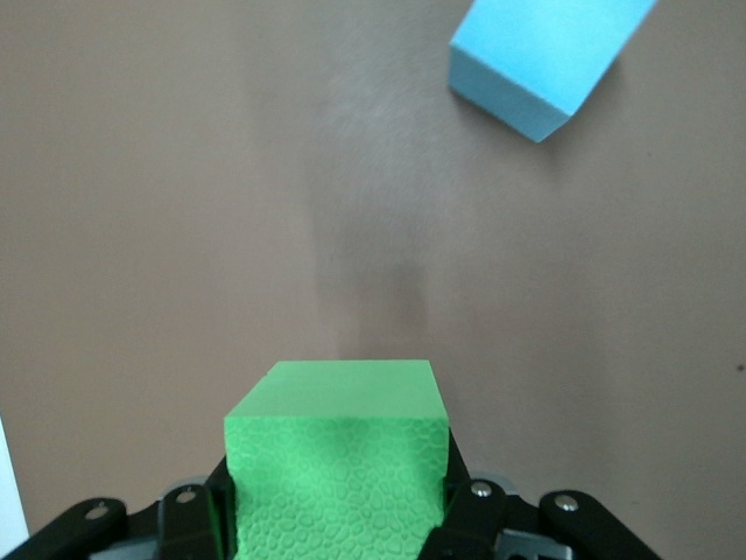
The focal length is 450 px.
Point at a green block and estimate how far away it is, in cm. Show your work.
Position in the image: (338, 443)
Edges: (227, 460), (447, 460)
Size in the image = 447 - 227 = 220 px
Real size ≈ 5.9 cm
Depth = focal length · real size / size in the image = 450 · 5.9 / 220 = 12.1 cm
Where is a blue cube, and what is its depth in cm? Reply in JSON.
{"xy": [529, 58], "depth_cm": 18.1}
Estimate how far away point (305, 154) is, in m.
0.254
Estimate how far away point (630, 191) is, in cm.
23.5
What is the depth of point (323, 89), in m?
0.249
